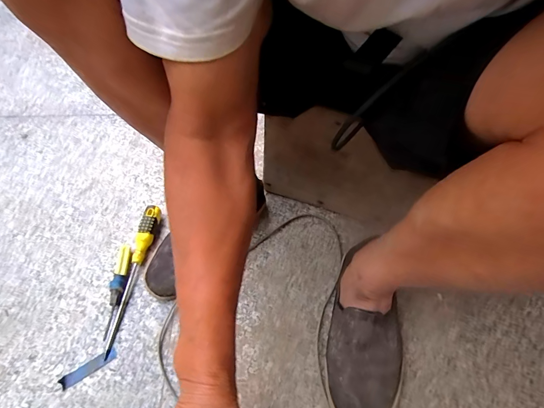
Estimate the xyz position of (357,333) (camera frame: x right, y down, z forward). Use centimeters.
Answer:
(10.8, 16.5, 41.1)

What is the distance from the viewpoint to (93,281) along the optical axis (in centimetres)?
50.2

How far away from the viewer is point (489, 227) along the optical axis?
206 millimetres

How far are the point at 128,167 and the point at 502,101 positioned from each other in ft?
2.06

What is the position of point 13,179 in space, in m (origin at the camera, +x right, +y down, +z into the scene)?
(-0.513, -0.048, 0.622)

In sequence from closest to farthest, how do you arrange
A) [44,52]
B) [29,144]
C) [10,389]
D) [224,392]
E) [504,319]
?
[224,392] < [10,389] < [504,319] < [29,144] < [44,52]

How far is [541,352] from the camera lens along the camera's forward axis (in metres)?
0.47

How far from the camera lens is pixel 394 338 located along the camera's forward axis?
0.43 metres

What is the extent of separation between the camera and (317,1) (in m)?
0.23

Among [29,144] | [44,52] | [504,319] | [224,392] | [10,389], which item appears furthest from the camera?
[44,52]

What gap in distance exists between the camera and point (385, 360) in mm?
415

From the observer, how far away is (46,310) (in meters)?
0.47

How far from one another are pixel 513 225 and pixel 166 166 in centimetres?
26.1

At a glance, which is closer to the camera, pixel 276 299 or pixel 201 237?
pixel 201 237

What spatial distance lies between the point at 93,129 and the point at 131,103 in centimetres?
49.7

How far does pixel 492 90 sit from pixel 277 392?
0.41 m

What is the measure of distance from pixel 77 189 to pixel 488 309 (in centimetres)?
74.0

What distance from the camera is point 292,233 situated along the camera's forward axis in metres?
0.57

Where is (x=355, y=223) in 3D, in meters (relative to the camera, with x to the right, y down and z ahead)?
(0.148, 0.035, 0.579)

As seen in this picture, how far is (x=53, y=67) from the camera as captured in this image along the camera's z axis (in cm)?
84.5

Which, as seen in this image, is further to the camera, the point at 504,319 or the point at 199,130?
the point at 504,319

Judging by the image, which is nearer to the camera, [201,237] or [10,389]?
[201,237]

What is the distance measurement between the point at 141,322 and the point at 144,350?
0.04 metres
